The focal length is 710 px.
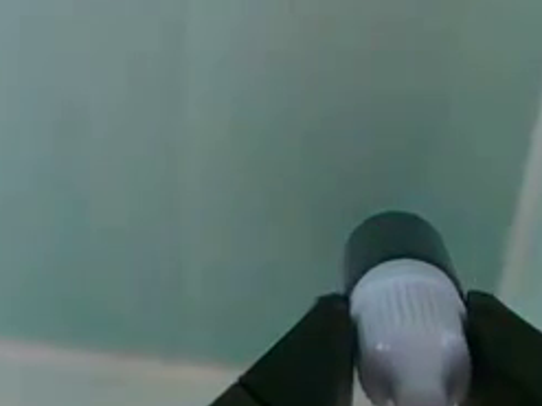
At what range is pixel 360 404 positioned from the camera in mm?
145

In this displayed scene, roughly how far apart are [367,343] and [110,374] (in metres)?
0.069

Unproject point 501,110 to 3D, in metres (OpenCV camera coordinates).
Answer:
(0.043, -0.017, 0.128)

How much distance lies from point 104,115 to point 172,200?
0.065 feet

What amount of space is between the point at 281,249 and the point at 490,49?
0.054 meters

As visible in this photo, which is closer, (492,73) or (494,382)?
(494,382)

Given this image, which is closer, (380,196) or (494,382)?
(494,382)

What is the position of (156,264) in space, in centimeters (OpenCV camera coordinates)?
(-2.1, 1.2, 13.9)

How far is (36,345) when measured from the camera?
0.145m

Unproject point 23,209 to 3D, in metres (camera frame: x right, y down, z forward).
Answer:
(-0.046, 0.001, 0.138)

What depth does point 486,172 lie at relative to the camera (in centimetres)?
13.1

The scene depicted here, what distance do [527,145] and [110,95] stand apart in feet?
0.253

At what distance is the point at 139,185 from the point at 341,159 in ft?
0.124

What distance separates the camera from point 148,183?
135mm

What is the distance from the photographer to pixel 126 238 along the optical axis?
138mm

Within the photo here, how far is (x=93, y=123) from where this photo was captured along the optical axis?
13.3 cm

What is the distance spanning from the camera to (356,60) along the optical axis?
0.127 metres

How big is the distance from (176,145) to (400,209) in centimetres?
4.3

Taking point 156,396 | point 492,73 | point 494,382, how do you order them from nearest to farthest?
point 494,382
point 492,73
point 156,396

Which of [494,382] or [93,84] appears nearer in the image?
[494,382]

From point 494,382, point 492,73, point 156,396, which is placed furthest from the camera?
point 156,396

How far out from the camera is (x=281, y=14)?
126mm

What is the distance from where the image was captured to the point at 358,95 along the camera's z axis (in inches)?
5.07
